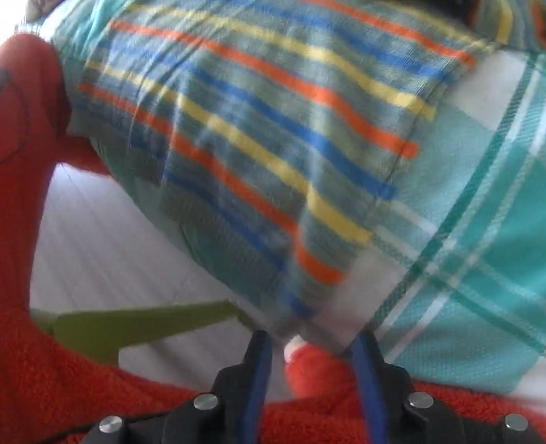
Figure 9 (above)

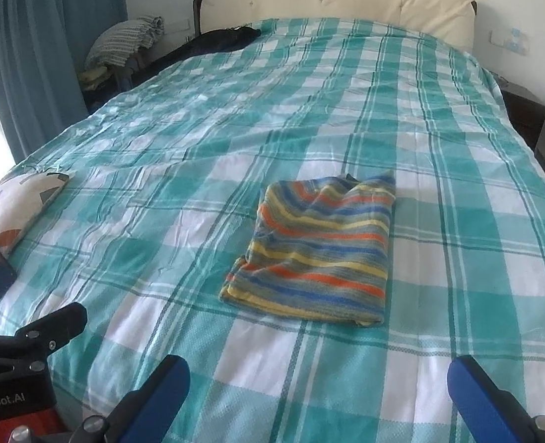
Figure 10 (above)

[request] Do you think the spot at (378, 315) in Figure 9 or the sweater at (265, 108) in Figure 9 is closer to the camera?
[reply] the spot at (378, 315) in Figure 9
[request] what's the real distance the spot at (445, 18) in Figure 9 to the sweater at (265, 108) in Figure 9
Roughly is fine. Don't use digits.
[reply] fourteen centimetres
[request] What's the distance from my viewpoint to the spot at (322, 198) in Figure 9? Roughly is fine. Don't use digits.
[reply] fifteen centimetres
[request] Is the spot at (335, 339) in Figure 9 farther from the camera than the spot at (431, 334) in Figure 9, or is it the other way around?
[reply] the spot at (335, 339) in Figure 9
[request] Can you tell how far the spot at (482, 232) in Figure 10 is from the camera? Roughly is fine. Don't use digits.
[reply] thirty-nine centimetres
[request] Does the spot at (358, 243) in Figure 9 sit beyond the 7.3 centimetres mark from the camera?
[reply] yes
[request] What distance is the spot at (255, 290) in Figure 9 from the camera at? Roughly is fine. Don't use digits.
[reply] eighteen centimetres
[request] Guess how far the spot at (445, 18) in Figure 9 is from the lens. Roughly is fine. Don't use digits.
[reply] sixteen centimetres
